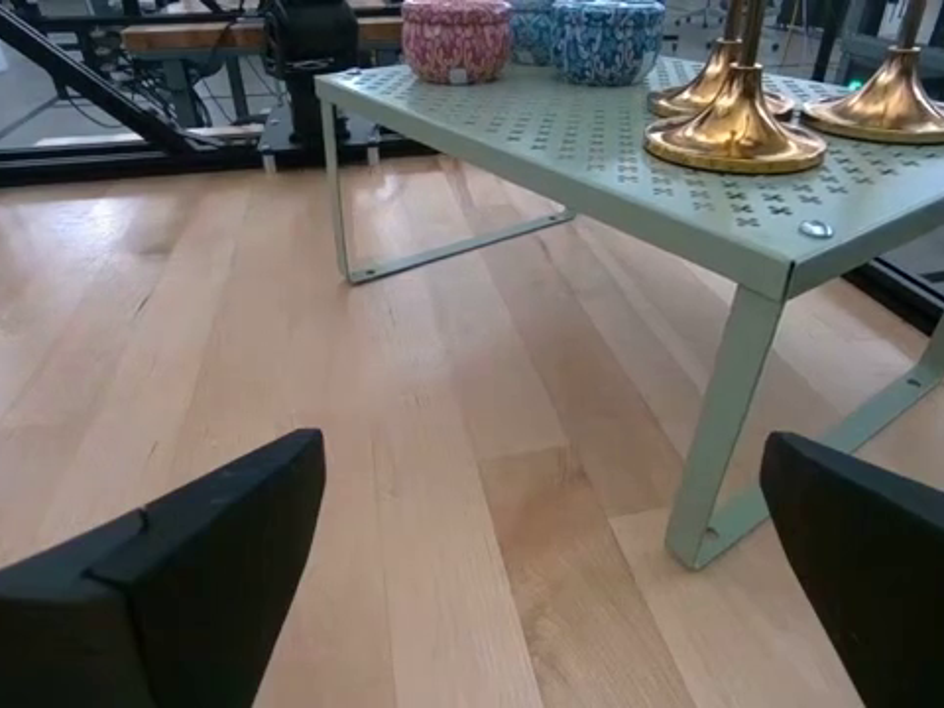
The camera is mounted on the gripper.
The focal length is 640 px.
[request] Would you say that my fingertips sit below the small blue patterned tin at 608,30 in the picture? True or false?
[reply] true
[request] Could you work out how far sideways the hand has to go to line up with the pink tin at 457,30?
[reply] 30 mm to the left
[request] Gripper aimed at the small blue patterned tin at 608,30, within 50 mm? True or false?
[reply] false
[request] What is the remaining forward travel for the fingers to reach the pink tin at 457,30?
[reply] 292 mm
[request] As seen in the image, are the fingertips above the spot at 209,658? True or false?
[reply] true
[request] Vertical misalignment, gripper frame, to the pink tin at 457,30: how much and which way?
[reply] 99 mm up
